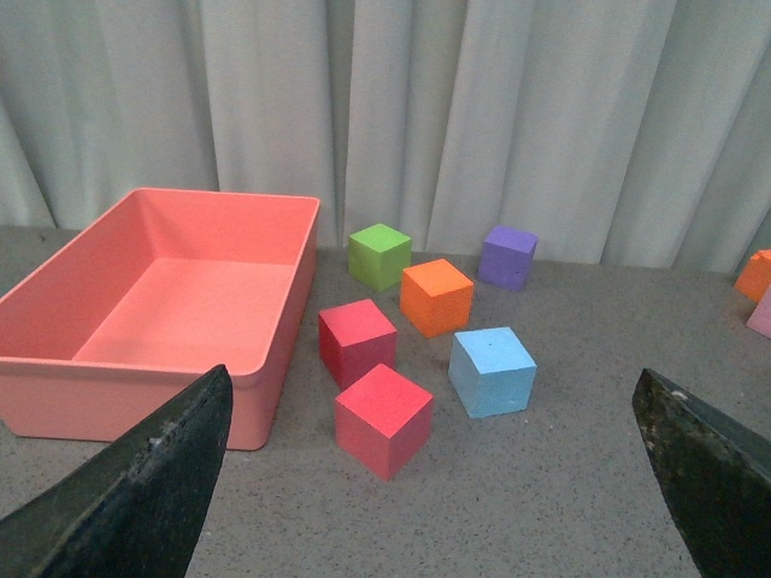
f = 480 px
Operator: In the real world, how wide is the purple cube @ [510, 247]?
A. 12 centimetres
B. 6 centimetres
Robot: B.
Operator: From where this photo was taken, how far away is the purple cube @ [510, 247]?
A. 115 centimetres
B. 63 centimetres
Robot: B.
